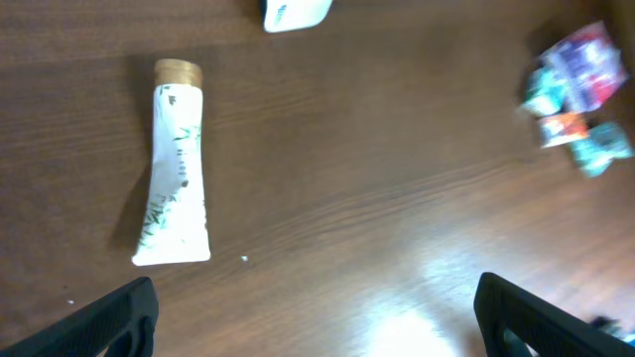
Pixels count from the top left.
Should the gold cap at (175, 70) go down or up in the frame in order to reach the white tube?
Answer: Down.
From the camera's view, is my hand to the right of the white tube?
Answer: Yep.
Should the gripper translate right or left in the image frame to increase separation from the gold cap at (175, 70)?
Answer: Right.
